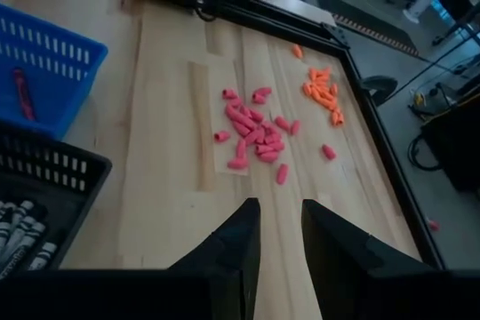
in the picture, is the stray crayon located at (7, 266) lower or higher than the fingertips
lower
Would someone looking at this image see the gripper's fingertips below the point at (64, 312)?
no
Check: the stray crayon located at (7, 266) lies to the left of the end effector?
yes
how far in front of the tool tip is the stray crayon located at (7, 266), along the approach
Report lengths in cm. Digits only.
6.5
